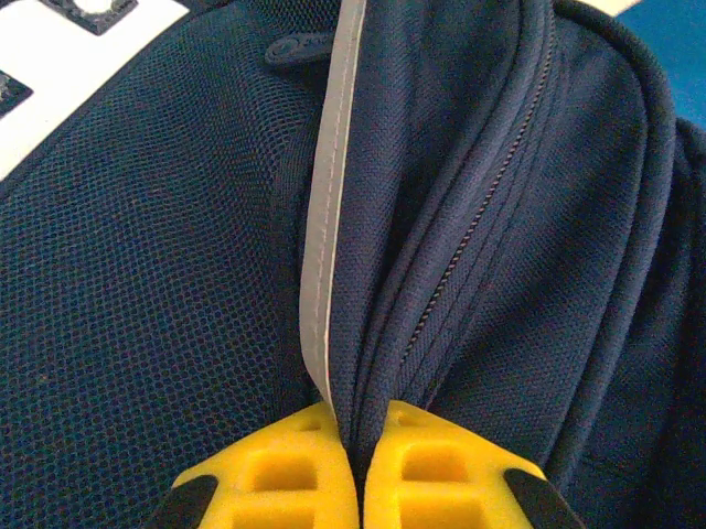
The depth at the spot at pixel [271, 467] is 70 mm.
The depth of the spot at pixel [528, 359] is 101 mm.
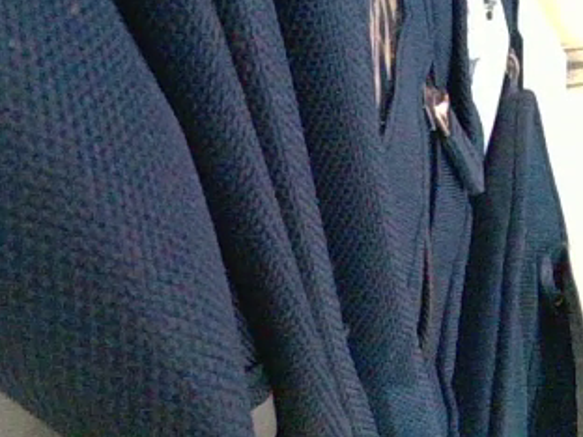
The depth at the spot at pixel [30, 254] is 59 mm.
The depth of the spot at pixel [189, 413] is 65 mm.
